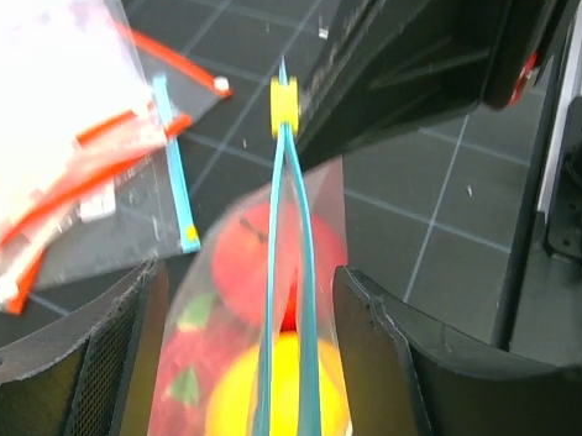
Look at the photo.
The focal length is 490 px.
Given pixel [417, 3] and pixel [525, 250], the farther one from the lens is pixel [525, 250].
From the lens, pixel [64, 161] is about 43 cm away.
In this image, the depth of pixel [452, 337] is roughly 9 cm.
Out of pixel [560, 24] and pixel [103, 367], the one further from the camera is pixel [560, 24].
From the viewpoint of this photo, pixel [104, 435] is 9 cm away.
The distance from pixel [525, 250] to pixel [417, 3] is 34 cm.
